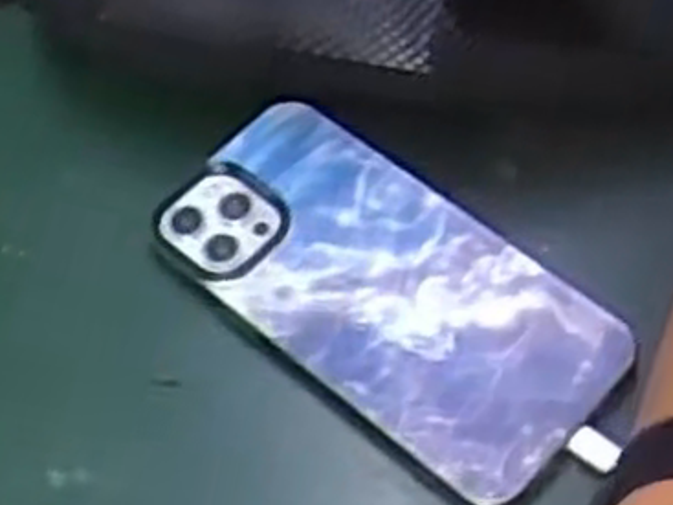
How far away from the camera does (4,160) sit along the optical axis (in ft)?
1.66

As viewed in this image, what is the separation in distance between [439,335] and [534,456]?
0.166 feet

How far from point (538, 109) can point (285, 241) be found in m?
0.10

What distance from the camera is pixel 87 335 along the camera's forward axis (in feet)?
1.52

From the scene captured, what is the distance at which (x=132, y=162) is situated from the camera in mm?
490

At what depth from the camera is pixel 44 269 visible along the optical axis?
47.9 cm

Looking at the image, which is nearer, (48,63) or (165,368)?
(165,368)

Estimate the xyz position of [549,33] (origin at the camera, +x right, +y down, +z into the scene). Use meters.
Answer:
(0.075, -0.077, 0.471)

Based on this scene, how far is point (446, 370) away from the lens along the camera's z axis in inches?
17.04

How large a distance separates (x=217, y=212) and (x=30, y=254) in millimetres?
69

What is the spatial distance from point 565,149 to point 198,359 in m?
0.14

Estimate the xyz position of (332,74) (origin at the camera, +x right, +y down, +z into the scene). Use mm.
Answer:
(-1, -60, 460)

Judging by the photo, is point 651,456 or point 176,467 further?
point 176,467

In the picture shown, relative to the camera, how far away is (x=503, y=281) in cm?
44.7

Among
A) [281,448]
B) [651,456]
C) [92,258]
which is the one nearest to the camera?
[651,456]

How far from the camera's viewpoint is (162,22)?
47.8 centimetres

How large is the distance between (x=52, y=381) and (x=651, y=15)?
25.0 centimetres

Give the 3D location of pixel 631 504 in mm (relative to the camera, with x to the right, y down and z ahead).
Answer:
(74, 63, 340)

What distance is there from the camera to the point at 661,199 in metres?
0.47

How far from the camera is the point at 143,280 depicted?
1.530 ft

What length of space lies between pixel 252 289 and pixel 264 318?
1.2cm

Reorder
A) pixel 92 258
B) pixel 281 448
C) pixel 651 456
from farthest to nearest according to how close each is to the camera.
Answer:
pixel 92 258 → pixel 281 448 → pixel 651 456

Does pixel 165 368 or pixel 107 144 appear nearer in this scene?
pixel 165 368
